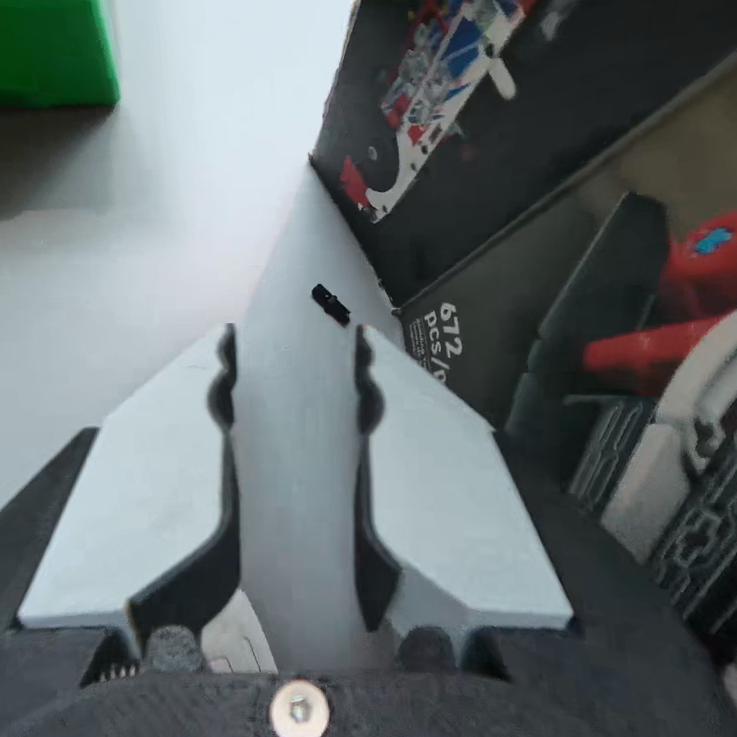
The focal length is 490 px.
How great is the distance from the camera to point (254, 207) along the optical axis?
180 millimetres

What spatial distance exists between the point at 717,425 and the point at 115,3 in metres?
0.227

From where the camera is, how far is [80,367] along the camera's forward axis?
15.6cm

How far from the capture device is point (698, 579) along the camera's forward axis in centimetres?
8.2

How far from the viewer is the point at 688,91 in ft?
0.232

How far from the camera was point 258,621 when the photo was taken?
162 millimetres

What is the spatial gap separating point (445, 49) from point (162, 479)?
0.334 ft

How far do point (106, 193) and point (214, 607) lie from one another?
15.5 cm

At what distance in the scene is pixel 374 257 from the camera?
0.183 meters

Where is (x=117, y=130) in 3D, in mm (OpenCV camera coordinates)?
(-93, -87, 169)

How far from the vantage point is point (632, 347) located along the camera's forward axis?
0.288 ft

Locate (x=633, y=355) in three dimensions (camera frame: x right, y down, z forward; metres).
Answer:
(0.042, -0.002, 0.088)

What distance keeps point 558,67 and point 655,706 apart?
0.091 metres

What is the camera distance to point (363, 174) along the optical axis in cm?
16.0

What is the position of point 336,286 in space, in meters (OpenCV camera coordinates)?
(-0.014, -0.030, 0.184)

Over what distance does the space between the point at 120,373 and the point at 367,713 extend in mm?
143

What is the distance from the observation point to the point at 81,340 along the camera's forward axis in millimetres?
157
